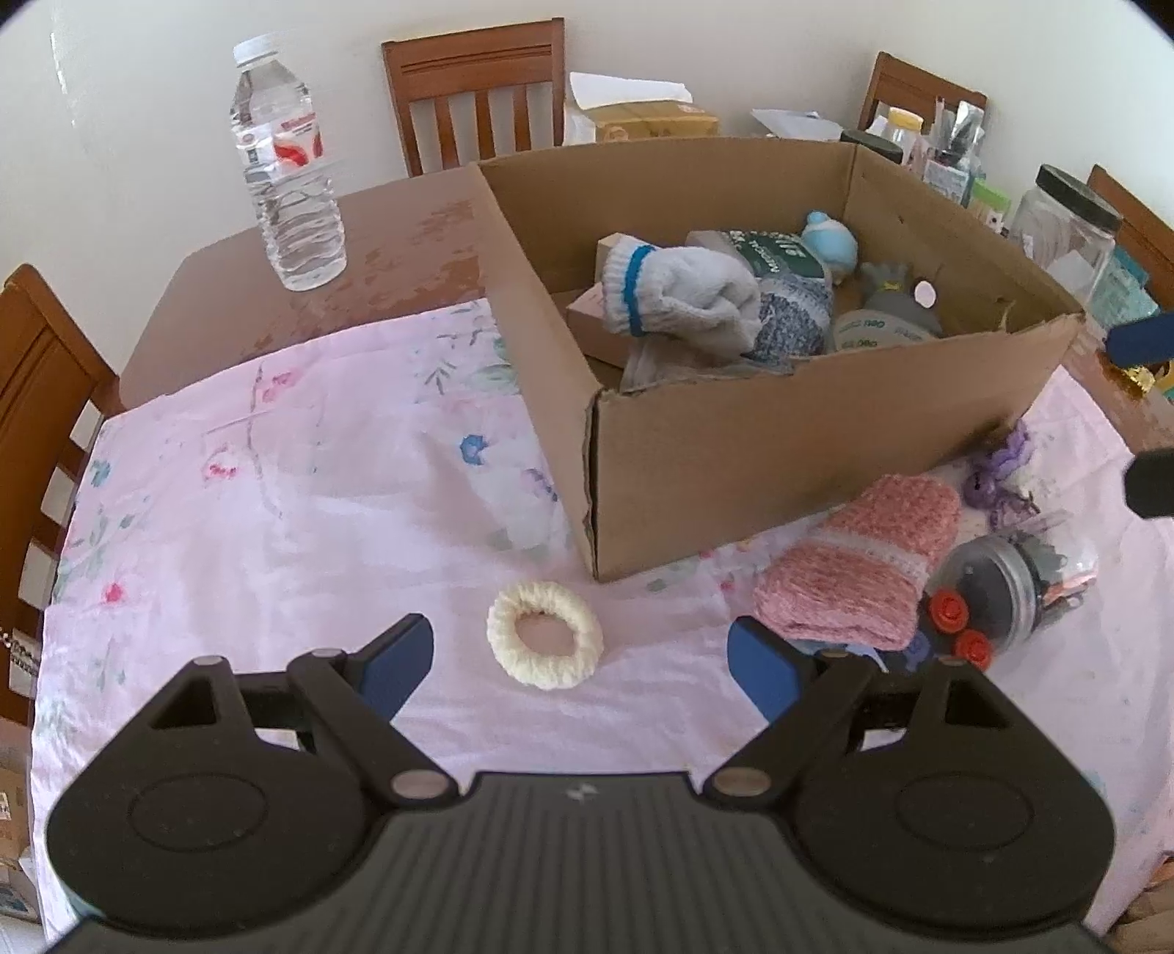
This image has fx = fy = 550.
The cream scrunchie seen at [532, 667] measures 43 millimetres across.
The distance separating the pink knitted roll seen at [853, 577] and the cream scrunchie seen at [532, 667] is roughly 120 millimetres.
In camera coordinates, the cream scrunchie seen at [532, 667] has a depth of 196 millimetres.
